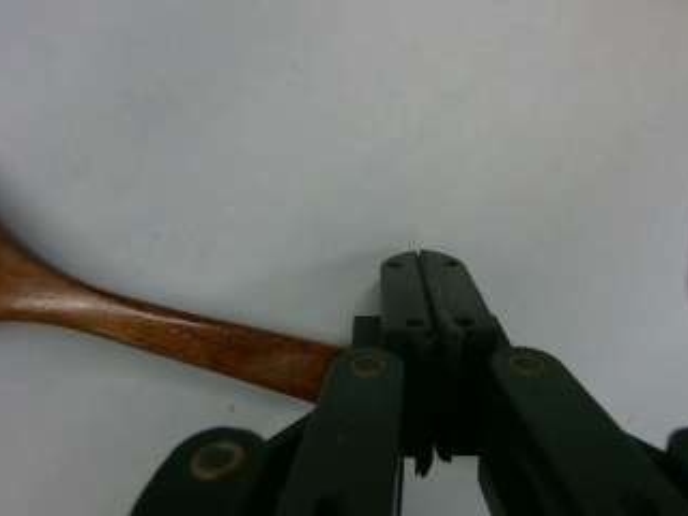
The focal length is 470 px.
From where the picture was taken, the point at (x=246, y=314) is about 11 centimeters away.
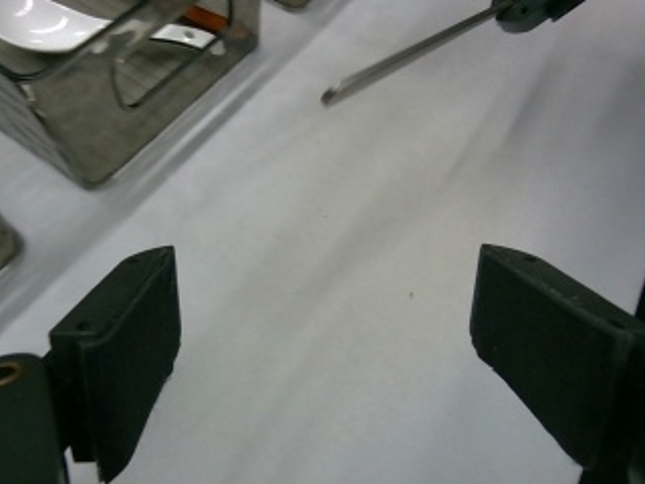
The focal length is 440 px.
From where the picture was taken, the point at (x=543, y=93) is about 30 centimeters away.
